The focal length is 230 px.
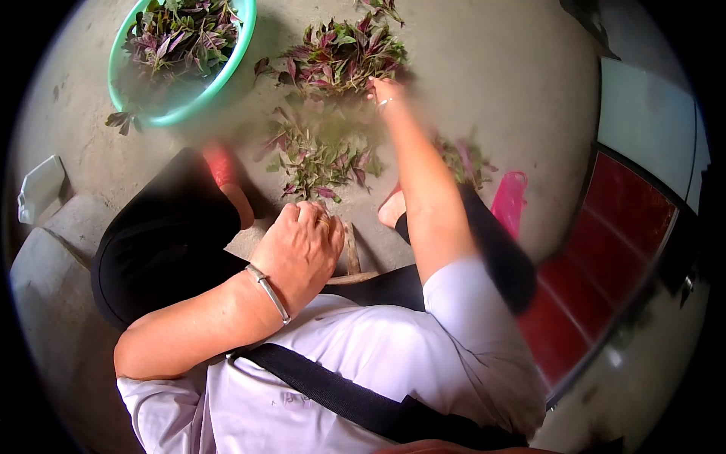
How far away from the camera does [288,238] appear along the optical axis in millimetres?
196

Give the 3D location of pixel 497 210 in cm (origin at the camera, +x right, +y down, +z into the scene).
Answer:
(51.1, -5.3, 76.1)

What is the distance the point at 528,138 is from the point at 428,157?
707 mm

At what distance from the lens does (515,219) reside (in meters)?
0.697

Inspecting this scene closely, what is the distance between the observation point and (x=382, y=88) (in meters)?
0.382

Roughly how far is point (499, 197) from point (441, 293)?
70.6 centimetres

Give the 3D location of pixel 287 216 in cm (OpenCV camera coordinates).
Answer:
(-6.9, -0.8, 21.1)

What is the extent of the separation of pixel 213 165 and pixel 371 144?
391mm

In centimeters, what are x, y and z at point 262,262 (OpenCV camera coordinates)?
(-8.1, 3.1, 17.7)

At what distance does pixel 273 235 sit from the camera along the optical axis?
0.193m

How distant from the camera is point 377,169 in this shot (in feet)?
1.979

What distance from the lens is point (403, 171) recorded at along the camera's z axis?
0.328m

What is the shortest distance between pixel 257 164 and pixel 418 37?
523 mm

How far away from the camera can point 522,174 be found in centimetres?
74.6

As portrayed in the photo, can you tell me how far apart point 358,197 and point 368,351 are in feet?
1.623

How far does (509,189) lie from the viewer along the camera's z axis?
2.292 feet

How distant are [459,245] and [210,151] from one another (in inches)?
21.21

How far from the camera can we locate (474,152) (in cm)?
63.5
